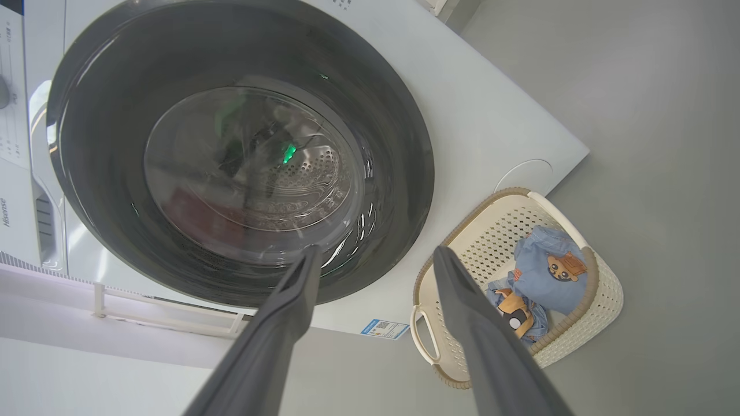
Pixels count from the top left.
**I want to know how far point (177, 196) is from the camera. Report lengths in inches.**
approximately 16.4 in

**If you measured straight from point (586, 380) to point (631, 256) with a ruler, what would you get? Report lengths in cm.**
approximately 18.6 cm

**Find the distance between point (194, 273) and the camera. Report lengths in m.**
approximately 0.465 m

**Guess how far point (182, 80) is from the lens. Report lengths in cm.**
approximately 30.3 cm

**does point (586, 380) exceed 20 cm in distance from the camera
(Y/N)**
Y

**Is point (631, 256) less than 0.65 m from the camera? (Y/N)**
Y

